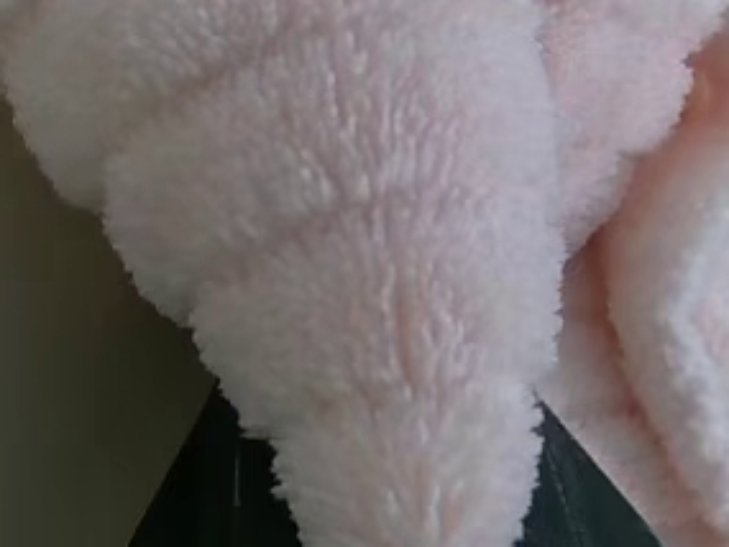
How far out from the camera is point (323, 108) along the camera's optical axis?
0.062 m

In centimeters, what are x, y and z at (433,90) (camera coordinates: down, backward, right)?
(-1.1, -6.3, 0.4)

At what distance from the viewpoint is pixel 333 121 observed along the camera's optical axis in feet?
0.202

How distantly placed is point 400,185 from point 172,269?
15mm

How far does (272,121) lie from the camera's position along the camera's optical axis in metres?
0.062

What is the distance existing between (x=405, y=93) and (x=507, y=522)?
0.027 meters

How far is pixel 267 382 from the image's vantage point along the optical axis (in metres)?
0.062

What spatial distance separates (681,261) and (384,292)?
52mm

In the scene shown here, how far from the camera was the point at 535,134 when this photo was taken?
67mm

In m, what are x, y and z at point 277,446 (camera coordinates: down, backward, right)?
(0.011, -0.062, -0.005)

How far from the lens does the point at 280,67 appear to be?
0.204 ft

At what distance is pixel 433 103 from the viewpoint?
6.3 cm

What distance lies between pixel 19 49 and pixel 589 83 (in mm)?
53

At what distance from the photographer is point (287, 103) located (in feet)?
0.203

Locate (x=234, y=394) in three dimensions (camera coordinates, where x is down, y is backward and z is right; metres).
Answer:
(0.008, -0.063, -0.008)

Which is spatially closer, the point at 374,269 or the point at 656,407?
the point at 374,269

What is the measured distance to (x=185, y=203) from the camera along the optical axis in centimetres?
6.3

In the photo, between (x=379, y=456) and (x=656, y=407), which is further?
(x=656, y=407)

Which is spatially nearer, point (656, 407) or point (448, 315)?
point (448, 315)
